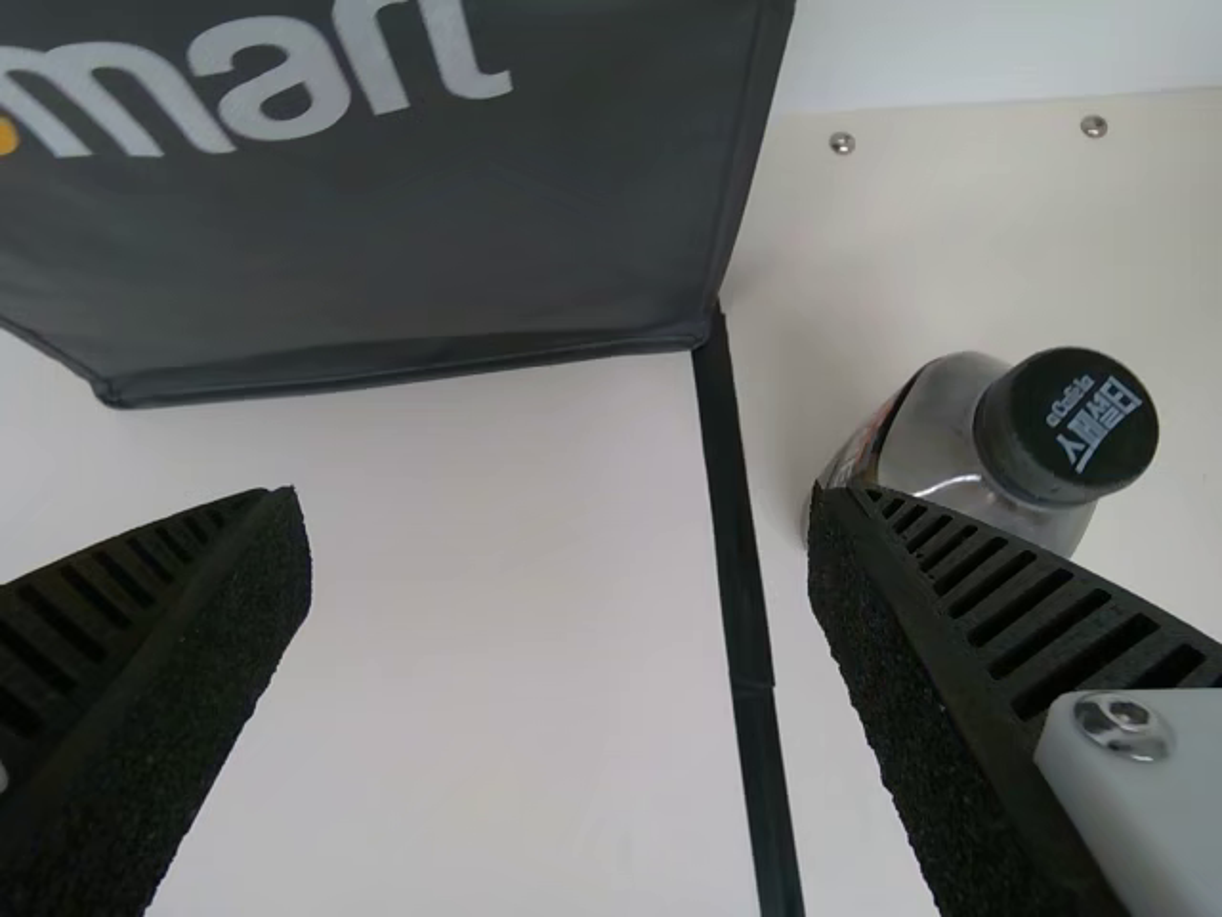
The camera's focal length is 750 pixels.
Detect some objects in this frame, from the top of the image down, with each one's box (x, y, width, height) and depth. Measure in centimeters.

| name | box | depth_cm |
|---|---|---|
| dark gray bag | [0, 0, 792, 407] | 20.8 |
| plastic bottle | [819, 348, 340, 208] | 18.5 |

